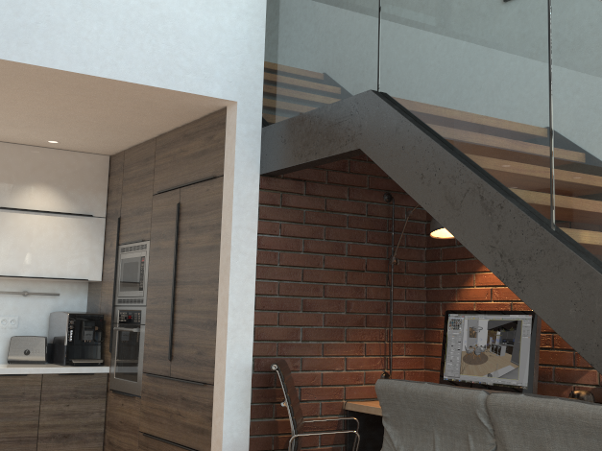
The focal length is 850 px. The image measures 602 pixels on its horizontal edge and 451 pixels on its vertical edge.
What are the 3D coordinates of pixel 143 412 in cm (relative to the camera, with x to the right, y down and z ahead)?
(-99, 117, 549)

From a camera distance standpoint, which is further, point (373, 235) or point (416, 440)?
point (373, 235)

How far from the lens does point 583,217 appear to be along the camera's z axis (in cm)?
285

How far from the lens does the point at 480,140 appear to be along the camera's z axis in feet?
10.9

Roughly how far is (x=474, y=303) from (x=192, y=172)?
185 cm

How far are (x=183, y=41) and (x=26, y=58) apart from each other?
0.84 meters

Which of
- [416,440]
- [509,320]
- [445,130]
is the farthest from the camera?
[509,320]

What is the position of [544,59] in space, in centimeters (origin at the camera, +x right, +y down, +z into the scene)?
(89, -61, 305)

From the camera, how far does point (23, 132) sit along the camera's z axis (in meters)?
5.78

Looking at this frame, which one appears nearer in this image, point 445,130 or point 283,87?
point 445,130

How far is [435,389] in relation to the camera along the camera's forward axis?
3.14 meters

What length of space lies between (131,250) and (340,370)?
187 cm

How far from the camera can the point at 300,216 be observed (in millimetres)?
4887

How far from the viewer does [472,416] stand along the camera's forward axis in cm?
298

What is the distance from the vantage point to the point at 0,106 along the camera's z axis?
16.5 feet

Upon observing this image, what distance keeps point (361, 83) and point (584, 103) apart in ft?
4.55

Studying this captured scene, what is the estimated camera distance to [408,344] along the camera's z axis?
17.1 feet

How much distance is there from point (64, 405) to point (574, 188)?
13.7ft

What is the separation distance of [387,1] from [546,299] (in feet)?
5.63

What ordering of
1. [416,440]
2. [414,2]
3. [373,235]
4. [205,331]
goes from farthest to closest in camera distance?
1. [373,235]
2. [205,331]
3. [414,2]
4. [416,440]

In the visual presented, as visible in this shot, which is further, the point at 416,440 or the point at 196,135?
the point at 196,135

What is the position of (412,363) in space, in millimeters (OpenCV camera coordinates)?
(683, 841, 5225)

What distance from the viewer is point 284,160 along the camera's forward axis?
4541 mm
